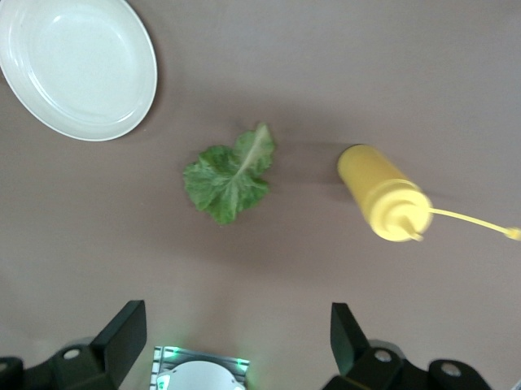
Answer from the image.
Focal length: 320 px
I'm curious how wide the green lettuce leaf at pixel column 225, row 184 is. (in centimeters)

14.0

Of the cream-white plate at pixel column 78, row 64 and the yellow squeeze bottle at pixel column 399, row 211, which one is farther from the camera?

cream-white plate

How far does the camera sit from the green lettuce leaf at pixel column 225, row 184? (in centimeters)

47.4

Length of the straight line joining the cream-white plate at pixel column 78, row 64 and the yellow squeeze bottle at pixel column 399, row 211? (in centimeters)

43.8

